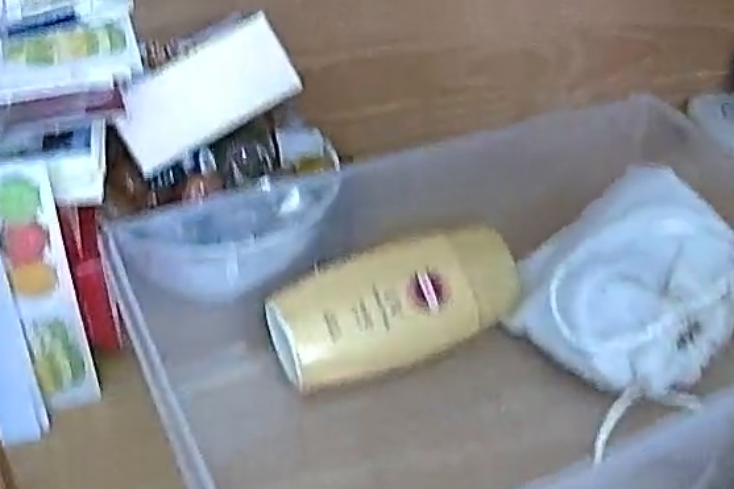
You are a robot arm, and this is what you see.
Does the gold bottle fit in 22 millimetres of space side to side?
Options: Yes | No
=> No
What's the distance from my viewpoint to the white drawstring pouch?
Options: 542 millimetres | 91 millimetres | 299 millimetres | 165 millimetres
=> 299 millimetres
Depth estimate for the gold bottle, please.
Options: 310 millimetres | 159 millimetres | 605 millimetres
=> 310 millimetres
